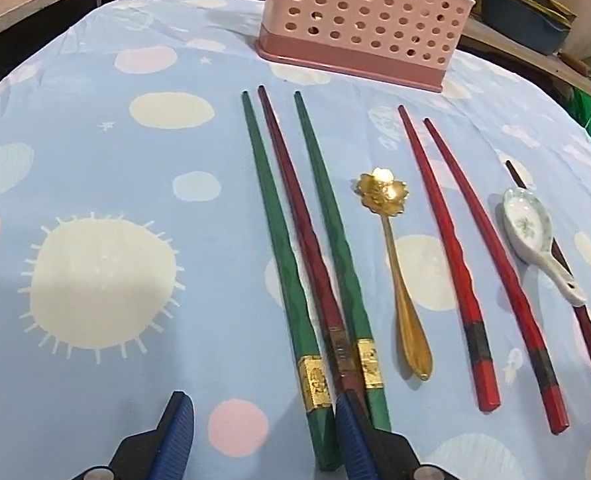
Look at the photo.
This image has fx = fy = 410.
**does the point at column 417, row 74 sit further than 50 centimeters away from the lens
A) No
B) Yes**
A

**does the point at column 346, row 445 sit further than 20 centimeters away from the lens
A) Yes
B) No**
B

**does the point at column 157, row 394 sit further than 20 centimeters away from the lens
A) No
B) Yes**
A

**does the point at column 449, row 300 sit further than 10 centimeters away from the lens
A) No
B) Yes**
B

